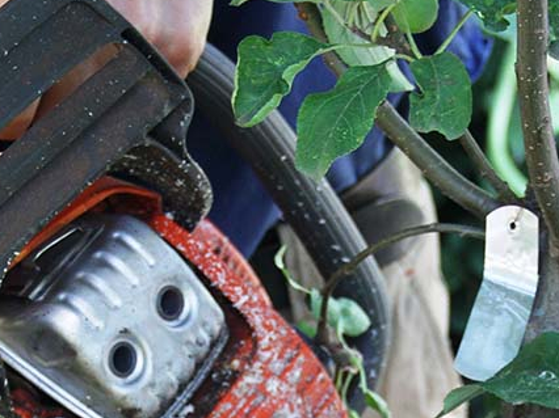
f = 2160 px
**Question:** Quick one: depth of the chainsaw at (204, 380) in mm? Digits only.
**Answer:** 1085

**Question:** Can you tell if the metal plant tag at (501, 294) is more than 2000 mm away from the camera?
**Answer:** No

**Question:** Work out how far the spot at pixel (38, 142) is from the camera's viewpoint. Use mm. Digits only.
**Answer:** 1004

**Question:** How far from the metal plant tag at (501, 294) is the chainsaw at (204, 380) in mm? Digits only.
**Answer:** 166

